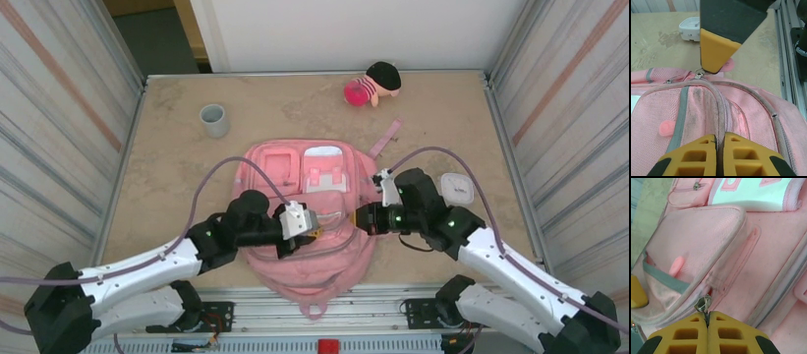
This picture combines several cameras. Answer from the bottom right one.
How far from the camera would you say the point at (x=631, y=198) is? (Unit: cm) About 60.8 centimeters from the camera.
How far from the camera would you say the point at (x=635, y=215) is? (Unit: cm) About 59.3 centimeters from the camera.
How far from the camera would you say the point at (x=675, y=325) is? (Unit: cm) About 7.1 centimeters from the camera.
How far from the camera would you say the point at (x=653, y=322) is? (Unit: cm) About 11.9 centimeters from the camera.
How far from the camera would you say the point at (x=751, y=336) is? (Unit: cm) About 6.3 centimeters from the camera.
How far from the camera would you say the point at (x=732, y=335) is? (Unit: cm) About 7.4 centimeters from the camera.
